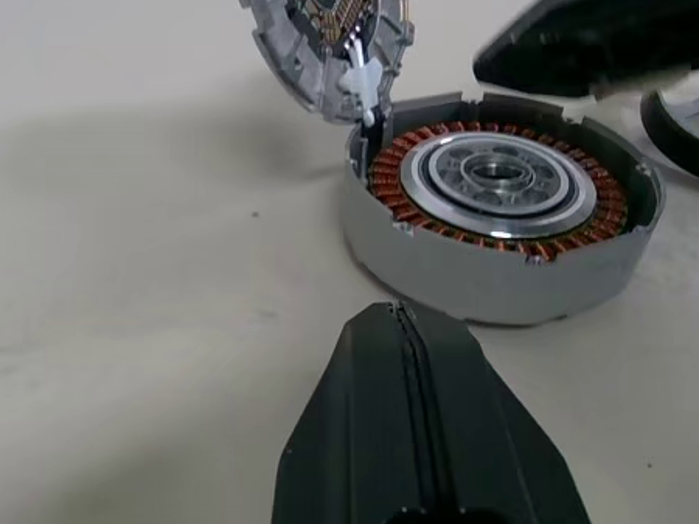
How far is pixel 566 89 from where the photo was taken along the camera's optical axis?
17.6 centimetres

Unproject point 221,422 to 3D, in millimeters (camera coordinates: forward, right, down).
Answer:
(138, -29, 36)

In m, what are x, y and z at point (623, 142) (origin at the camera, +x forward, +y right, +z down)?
(0.199, 0.088, -0.039)

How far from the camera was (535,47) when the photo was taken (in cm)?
16.9

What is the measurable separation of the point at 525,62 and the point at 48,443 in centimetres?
15.5

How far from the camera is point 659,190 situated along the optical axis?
0.182m

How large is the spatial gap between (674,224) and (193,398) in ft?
0.545

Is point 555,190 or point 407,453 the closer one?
point 407,453

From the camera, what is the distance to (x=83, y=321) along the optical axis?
160 mm

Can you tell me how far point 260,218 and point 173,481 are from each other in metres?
0.094

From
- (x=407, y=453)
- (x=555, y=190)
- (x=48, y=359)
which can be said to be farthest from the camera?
(x=555, y=190)

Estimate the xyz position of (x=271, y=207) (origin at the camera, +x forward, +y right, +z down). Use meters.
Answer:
(0.204, -0.026, -0.018)

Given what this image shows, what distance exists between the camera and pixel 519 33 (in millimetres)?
171

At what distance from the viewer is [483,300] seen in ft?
0.528

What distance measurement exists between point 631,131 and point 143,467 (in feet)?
0.746

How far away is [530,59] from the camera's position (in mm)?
172

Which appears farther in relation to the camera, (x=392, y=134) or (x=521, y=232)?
(x=392, y=134)

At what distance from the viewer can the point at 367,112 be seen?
0.196 metres

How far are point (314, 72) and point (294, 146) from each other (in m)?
0.059

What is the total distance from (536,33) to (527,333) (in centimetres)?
8.2

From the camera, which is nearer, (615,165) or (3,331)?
(3,331)

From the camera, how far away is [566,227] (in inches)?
6.62

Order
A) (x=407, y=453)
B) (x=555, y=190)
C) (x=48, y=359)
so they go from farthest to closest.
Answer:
1. (x=555, y=190)
2. (x=48, y=359)
3. (x=407, y=453)
